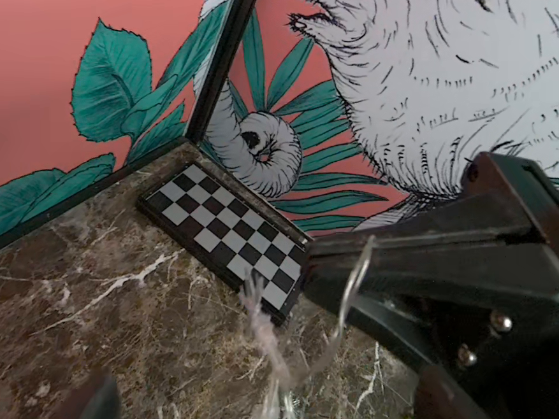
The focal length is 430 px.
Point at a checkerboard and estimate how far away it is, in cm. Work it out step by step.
Position in the image: (204, 216)
Opposite edges: (163, 183), (298, 291)
Apparent size = sqrt((298 - 163)^2 + (291 - 183)^2) = 173 px
Actual size: about 27.1 cm
Depth = focal length * actual size / apparent size = 430 * 27.1 / 173 = 67.4 cm
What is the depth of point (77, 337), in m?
0.510
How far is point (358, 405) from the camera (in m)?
0.590
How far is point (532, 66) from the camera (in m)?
0.584
